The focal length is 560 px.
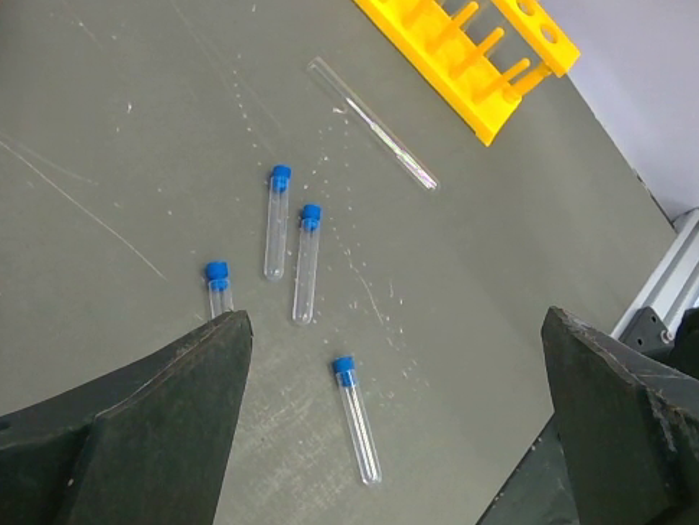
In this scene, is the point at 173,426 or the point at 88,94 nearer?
the point at 173,426

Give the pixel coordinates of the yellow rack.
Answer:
[448, 6]

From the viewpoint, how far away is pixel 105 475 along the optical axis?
0.080 meters

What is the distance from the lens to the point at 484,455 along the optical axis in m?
0.421

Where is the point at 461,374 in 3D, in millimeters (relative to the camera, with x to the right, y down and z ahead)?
(88, 87, 435)

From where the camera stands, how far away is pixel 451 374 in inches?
16.98

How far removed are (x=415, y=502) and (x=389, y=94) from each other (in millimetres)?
333

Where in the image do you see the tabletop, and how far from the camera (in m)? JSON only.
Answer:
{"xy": [95, 121], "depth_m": 0.368}

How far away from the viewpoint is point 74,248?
337mm

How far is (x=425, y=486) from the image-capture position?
0.390 meters

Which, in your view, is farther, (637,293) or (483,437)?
(637,293)

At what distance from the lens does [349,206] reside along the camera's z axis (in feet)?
1.433

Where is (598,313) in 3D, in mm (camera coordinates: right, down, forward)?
(244, 50, 535)

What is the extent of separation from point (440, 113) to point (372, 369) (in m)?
0.255

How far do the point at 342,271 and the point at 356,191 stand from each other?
0.070 m

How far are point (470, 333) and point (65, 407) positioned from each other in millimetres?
393

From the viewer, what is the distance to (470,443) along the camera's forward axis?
0.419 meters

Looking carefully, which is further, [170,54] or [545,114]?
[545,114]

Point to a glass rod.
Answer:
(372, 124)

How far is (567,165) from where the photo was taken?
0.588 meters
